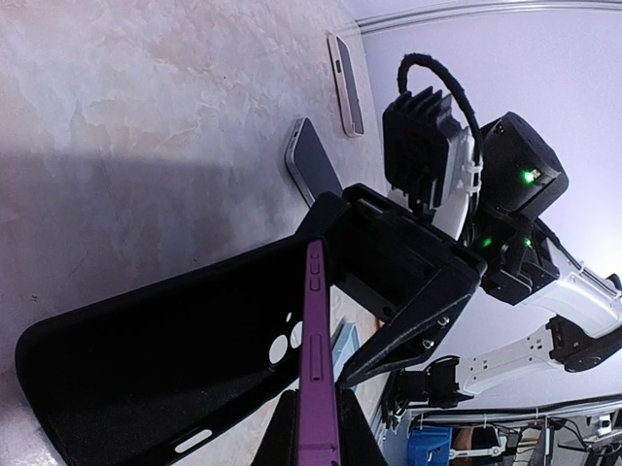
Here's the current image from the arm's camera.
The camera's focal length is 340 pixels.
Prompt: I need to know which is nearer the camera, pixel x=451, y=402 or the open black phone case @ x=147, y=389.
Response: The closer one is the open black phone case @ x=147, y=389.

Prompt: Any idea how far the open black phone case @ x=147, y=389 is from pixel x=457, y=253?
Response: I'd say 16.6 cm.

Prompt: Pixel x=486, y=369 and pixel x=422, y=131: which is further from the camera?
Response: Looks like pixel x=486, y=369.

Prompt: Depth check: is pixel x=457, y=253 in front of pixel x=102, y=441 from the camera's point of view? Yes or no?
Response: no

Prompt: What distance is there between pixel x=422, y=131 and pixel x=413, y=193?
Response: Somewhere around 3.5 cm.

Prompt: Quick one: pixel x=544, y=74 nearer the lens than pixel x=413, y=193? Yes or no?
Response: no

